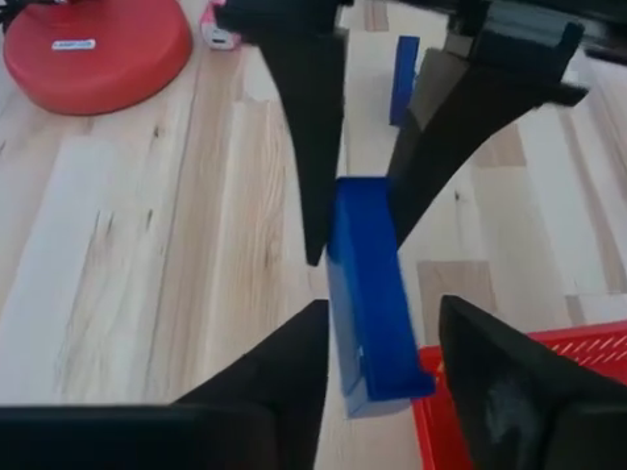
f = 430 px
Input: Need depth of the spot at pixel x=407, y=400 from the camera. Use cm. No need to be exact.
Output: Approximately 10 cm
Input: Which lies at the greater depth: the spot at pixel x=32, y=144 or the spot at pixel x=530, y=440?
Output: The spot at pixel x=32, y=144
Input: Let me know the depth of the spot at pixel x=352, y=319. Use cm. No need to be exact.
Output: Approximately 10 cm
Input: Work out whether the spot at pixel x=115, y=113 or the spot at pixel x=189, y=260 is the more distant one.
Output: The spot at pixel x=115, y=113
